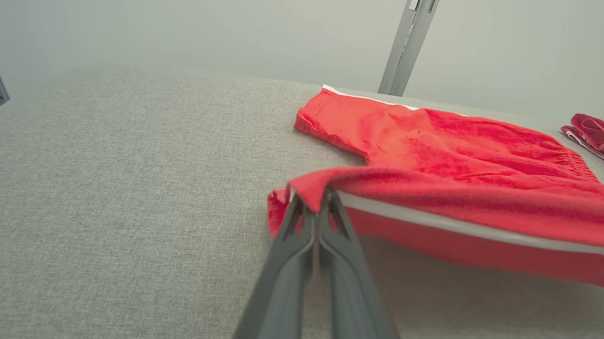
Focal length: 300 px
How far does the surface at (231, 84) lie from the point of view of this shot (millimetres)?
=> 422 millimeters
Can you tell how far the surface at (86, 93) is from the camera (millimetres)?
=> 352 millimeters
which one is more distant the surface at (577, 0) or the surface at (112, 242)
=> The surface at (577, 0)
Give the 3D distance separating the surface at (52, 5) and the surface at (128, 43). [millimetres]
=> 167 millimeters
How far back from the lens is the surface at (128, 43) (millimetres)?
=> 704 millimeters
